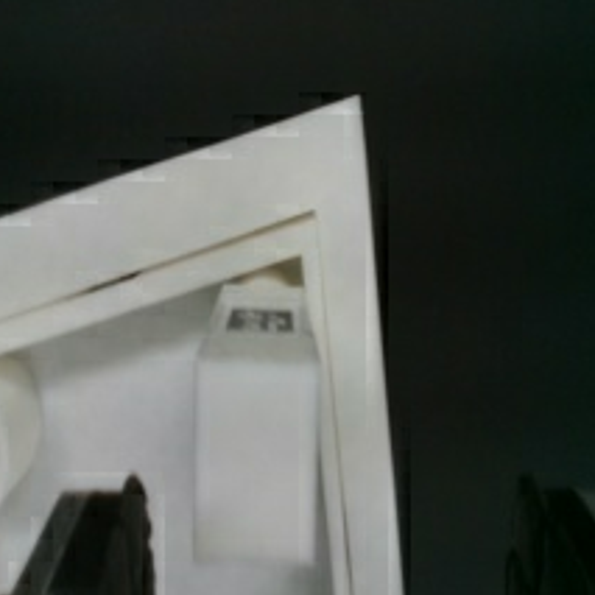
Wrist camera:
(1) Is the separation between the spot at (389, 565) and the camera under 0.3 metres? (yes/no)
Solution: Yes
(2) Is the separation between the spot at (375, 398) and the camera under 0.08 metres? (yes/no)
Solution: No
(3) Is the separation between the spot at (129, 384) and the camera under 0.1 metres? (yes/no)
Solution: No
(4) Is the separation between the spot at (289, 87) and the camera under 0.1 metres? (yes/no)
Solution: No
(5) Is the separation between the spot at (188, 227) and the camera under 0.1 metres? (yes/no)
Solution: No
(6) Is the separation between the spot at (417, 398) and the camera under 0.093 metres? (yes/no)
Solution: No
